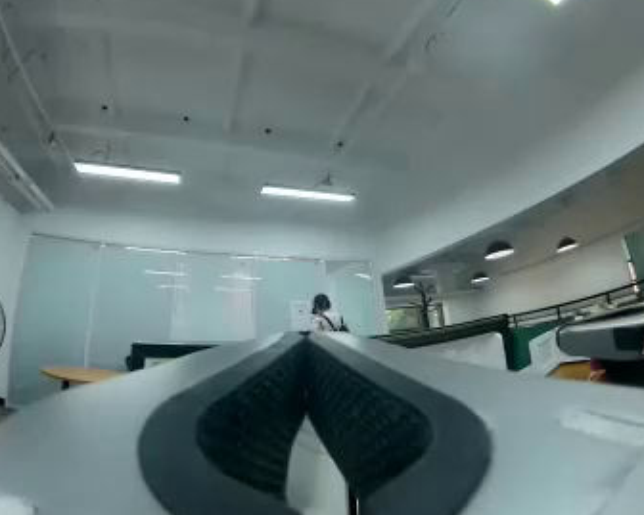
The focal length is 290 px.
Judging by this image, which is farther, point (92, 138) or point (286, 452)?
point (92, 138)

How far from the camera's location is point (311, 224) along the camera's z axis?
5.484m

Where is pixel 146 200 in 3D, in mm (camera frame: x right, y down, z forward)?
(-2939, -876, 4311)

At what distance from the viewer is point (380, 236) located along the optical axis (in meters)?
5.868

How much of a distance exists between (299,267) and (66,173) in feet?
14.131

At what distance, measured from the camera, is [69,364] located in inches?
124.07

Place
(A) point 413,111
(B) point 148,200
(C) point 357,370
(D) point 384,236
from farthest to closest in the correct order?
(D) point 384,236
(B) point 148,200
(A) point 413,111
(C) point 357,370

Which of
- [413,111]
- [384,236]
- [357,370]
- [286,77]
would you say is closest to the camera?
[357,370]

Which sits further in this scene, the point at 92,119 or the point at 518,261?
the point at 518,261

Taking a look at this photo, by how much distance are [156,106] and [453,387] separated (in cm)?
417.2

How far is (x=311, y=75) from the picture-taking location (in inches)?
115.39

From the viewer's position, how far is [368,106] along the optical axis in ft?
11.362

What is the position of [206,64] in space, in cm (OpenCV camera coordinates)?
(-129.7, -209.8, 258.8)

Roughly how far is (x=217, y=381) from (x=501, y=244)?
5.809 m

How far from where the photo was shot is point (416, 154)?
4.533m

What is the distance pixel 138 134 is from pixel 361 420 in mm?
4396

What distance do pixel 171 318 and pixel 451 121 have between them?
5.005 m

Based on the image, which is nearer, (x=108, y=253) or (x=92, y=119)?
(x=92, y=119)

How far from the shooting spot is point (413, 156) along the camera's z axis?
4.591 meters

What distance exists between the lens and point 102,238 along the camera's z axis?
12.607 feet

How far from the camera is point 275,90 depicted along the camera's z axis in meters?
3.115

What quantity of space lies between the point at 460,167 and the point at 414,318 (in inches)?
122.46

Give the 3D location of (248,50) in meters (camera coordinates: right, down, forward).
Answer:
(-0.786, -2.159, 2.492)
